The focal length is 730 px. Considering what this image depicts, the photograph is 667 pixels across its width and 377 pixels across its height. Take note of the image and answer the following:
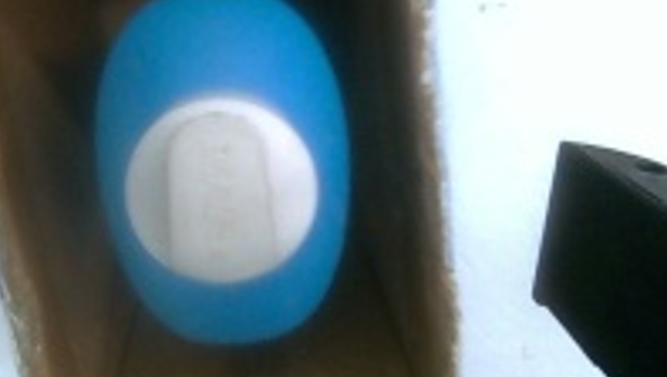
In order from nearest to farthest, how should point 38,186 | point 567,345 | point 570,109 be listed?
point 38,186
point 570,109
point 567,345

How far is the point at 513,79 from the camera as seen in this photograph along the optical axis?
0.32 meters

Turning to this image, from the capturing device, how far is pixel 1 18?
0.17 m

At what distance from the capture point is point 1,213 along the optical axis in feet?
0.50

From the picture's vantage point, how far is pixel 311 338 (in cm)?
22.1

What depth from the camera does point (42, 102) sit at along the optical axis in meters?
0.19

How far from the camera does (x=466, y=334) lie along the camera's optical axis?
0.36 metres

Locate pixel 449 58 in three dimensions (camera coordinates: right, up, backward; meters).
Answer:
(0.046, 0.054, -0.317)

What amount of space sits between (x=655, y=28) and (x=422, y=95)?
8.38 inches

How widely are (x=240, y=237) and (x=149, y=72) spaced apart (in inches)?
1.45

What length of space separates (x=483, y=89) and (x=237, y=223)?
8.68 inches

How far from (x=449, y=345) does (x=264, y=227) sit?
64 millimetres

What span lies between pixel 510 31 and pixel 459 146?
0.05m

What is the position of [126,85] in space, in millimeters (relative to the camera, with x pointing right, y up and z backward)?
(-40, 20, -135)

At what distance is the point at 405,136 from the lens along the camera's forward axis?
0.534 feet

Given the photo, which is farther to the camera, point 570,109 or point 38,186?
point 570,109

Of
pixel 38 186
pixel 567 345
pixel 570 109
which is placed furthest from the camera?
pixel 567 345

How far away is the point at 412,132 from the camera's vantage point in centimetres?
15.5

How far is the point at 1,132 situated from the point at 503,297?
25.5 cm

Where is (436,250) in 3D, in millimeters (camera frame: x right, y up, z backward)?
(20, -13, -159)

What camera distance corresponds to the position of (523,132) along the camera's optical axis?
0.33m

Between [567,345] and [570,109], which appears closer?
[570,109]
